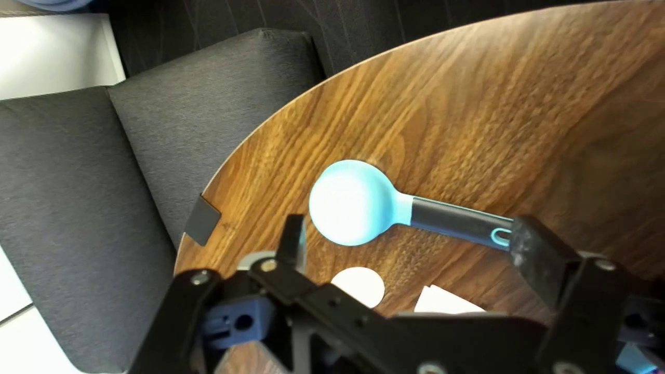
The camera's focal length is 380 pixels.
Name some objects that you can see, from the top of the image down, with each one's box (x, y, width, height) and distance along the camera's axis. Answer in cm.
dark gray chair: [0, 29, 322, 344]; 125.9 cm
light blue ladle: [309, 160, 203, 90]; 25.2 cm
white paper: [414, 285, 70, 29]; 28.7 cm

